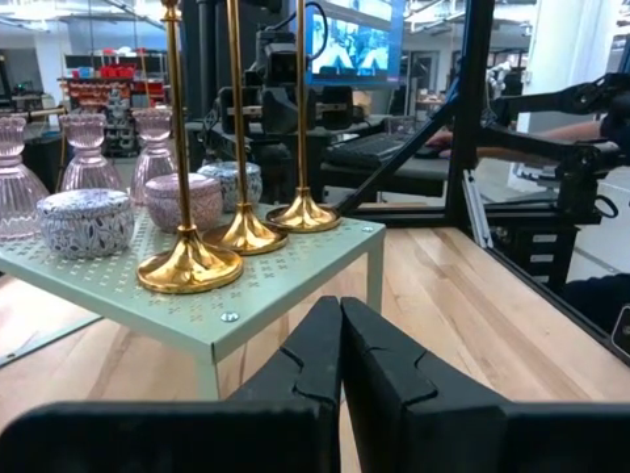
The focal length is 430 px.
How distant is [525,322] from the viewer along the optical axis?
43.8cm

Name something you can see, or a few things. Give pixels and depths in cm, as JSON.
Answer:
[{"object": "pale-green perforated metal shelf", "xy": [271, 309], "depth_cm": 24.2}]

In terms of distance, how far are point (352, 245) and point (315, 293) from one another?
17.7 cm

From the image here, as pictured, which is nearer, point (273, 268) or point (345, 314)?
point (345, 314)

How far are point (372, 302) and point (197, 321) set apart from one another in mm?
219

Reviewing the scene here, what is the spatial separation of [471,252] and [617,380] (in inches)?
10.39

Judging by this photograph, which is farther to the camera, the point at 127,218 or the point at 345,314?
the point at 127,218

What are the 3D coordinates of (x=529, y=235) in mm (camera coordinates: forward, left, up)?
(819, -408, 1)

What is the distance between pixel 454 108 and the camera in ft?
2.429

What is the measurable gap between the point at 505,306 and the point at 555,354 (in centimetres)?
8.3

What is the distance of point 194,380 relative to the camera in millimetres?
363

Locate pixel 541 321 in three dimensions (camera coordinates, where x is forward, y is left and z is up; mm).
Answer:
(440, -232, -87)

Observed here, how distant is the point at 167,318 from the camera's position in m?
0.224

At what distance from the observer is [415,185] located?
79.9 cm

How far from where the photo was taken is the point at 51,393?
34.8 centimetres

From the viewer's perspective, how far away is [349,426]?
317 mm

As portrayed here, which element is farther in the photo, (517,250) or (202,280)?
(517,250)

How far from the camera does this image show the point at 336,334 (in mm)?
82
